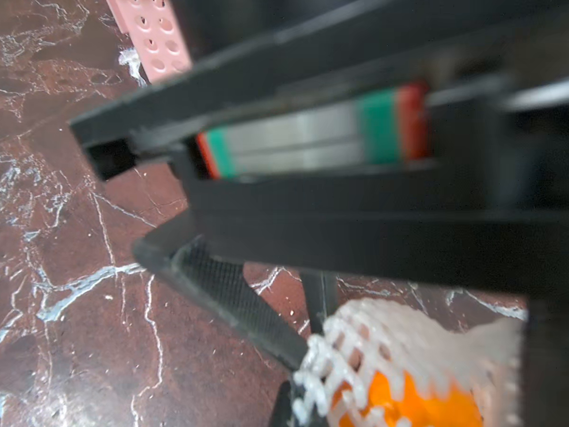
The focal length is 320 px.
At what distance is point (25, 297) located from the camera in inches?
7.01

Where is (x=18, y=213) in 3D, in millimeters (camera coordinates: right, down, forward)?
(-165, 0, 204)

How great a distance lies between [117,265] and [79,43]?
212 mm

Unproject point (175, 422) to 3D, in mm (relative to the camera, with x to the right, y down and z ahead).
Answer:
(-51, 91, 150)

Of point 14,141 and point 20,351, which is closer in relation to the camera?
point 20,351

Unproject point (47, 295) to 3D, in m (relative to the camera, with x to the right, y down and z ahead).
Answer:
(-0.129, 0.042, 0.178)

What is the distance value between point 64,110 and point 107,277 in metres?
0.140

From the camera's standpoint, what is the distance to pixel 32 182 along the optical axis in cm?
21.5

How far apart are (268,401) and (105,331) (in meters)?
0.092

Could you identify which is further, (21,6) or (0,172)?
(21,6)

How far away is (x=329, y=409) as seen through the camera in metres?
0.095

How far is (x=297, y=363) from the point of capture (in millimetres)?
106

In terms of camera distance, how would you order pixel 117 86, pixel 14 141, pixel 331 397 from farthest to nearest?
pixel 117 86 → pixel 14 141 → pixel 331 397

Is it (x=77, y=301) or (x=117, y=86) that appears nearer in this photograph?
(x=77, y=301)

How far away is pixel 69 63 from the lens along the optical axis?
0.275 m

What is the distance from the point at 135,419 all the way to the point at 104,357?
3.3 centimetres

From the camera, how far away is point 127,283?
0.599 ft

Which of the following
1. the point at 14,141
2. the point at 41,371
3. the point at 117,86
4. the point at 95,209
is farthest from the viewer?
the point at 117,86

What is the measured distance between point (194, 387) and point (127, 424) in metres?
0.032

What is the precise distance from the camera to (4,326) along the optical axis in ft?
0.558

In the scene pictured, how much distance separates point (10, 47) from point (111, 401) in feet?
0.971

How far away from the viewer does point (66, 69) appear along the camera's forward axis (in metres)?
0.271

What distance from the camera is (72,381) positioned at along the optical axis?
158 millimetres
